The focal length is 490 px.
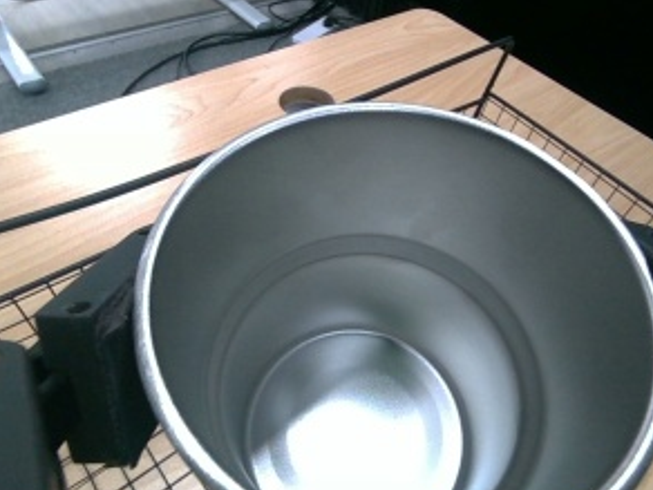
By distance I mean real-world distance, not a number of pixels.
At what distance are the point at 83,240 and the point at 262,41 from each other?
151.2cm

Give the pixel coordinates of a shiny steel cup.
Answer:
(394, 318)

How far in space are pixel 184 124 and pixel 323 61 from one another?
158 millimetres

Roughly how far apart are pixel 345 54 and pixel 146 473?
406 mm

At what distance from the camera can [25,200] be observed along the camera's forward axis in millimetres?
334

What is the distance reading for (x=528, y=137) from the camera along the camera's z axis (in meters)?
0.42

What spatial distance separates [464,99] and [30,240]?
1.217 ft

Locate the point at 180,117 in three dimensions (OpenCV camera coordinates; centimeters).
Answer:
(-11.7, -10.3, 40.2)

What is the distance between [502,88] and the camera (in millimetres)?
473

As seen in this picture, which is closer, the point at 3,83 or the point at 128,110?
the point at 128,110

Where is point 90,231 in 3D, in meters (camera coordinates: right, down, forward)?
(-0.151, -0.009, 0.325)

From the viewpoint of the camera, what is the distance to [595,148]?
423 millimetres

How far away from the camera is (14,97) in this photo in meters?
1.39

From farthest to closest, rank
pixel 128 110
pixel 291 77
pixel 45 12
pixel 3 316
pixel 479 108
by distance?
pixel 45 12 > pixel 291 77 > pixel 128 110 > pixel 479 108 > pixel 3 316

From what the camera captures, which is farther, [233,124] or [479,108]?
[233,124]

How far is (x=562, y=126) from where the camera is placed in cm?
44.1

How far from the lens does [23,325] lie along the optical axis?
281 millimetres

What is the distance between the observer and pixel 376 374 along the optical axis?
115 mm
